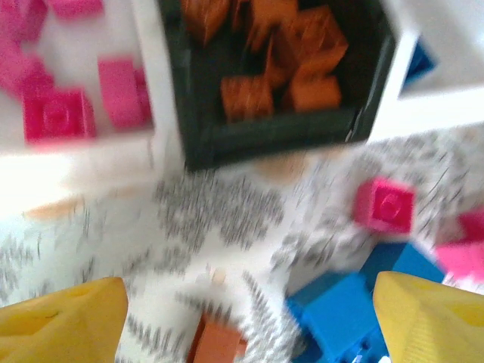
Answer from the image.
Input: A vertical partition drawn in the image halfway between the pink lego at pixel (383, 202) and the pink brick at pixel (461, 257) splits the picture in two. Which part holds the pink brick at pixel (461, 257): left or right?
Output: Right
Input: If the camera pans steadily, which direction, left or right, makes the magenta-pink brick at pixel (23, 17) drop out of view soonest?
Output: Right
Input: To push the magenta-pink brick at pixel (23, 17) toward the pink lego at pixel (383, 202), which side of the magenta-pink brick at pixel (23, 17) does my hand go on, right or left, from the camera's view?
Output: Left
